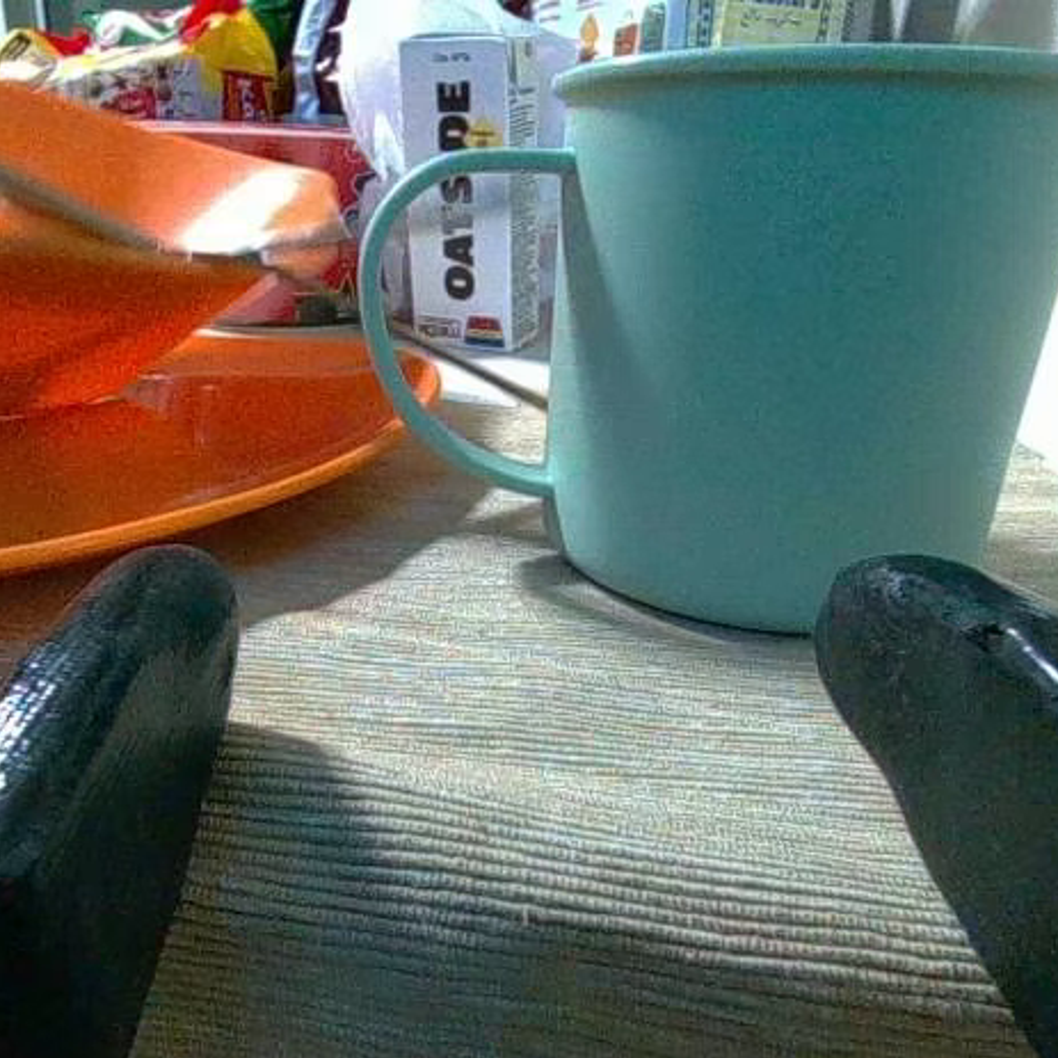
From the image, the width of the mug is estimated at 4.1 in.
